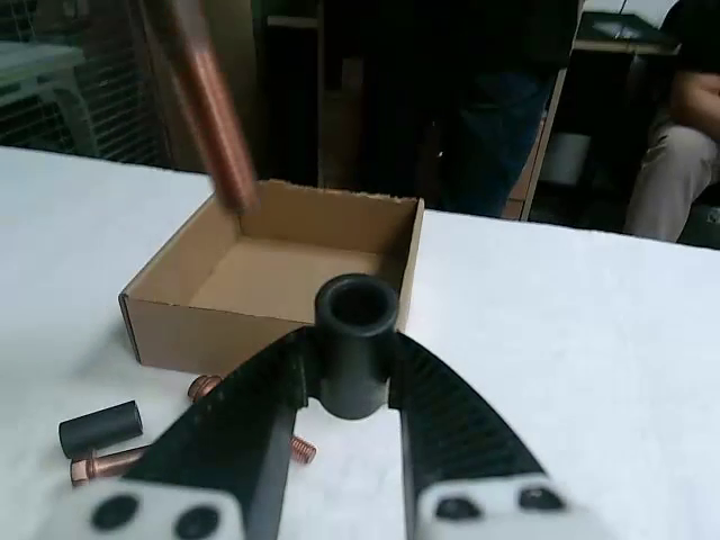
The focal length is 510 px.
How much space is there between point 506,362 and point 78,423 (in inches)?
9.28

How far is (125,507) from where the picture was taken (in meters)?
0.073

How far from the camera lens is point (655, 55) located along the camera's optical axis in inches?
51.77

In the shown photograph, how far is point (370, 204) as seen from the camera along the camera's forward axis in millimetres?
385

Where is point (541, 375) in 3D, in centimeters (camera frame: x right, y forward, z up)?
(10.3, 30.7, -6.3)

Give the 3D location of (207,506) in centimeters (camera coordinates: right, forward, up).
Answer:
(-2.4, 7.4, -3.5)

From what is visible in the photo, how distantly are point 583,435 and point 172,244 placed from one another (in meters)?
0.262

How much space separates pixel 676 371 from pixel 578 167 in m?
1.407

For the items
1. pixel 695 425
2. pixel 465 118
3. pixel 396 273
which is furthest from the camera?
pixel 465 118

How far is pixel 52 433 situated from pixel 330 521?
0.149 m

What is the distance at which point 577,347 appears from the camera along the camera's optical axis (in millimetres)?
329

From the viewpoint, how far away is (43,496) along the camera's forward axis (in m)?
0.228

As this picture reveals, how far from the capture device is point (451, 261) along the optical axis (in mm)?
409

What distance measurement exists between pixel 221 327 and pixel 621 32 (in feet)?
4.684

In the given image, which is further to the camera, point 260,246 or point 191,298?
point 260,246

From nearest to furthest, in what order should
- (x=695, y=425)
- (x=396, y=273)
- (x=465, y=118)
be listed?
1. (x=695, y=425)
2. (x=396, y=273)
3. (x=465, y=118)

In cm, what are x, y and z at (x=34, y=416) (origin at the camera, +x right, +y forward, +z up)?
(-17.5, 26.5, -7.6)

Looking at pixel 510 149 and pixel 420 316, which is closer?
pixel 420 316

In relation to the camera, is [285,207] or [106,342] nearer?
[106,342]

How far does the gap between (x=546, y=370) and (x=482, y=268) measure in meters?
0.113

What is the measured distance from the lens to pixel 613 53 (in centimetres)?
134.7

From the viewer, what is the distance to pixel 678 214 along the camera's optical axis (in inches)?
43.37

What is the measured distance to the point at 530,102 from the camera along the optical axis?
2.639ft
